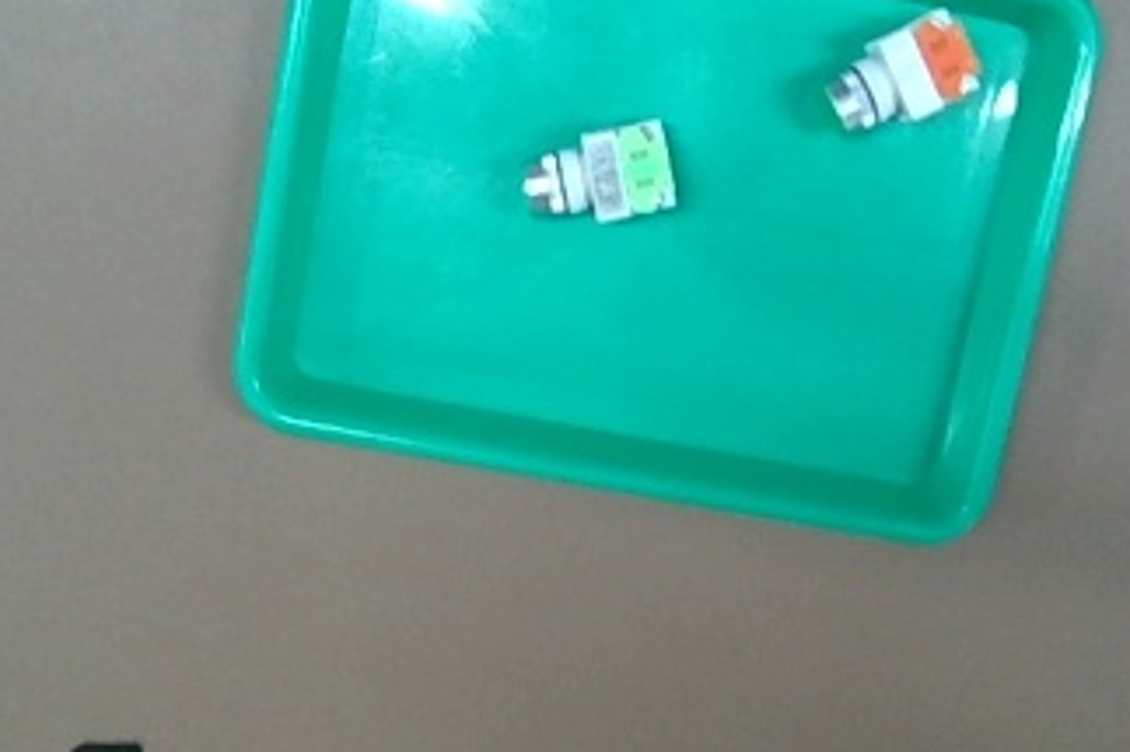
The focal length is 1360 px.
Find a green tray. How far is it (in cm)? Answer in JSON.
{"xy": [799, 348], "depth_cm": 61.8}
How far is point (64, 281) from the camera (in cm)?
59.6
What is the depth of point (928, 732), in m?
0.66
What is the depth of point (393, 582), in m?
0.63
